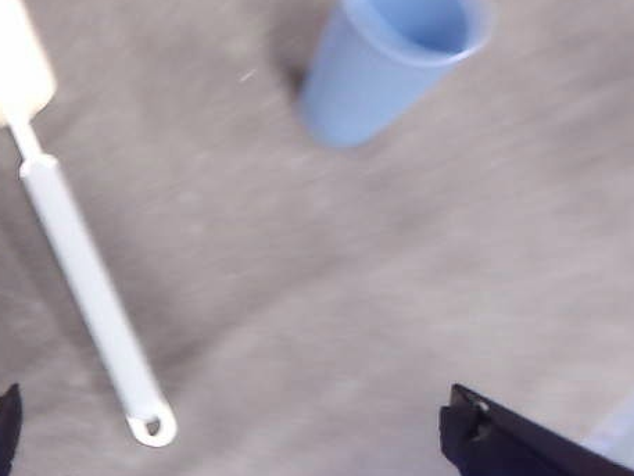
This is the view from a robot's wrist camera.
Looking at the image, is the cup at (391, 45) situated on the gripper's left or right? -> right
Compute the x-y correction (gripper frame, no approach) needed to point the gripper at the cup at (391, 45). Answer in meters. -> 0.083 meters to the right, 0.072 meters up
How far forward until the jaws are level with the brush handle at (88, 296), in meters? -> about 0.191 meters
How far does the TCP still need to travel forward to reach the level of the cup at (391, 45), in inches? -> about 9.6 inches
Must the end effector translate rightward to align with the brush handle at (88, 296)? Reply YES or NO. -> NO
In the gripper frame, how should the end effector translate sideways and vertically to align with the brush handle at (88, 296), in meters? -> 0.077 meters to the left, 0.051 meters down
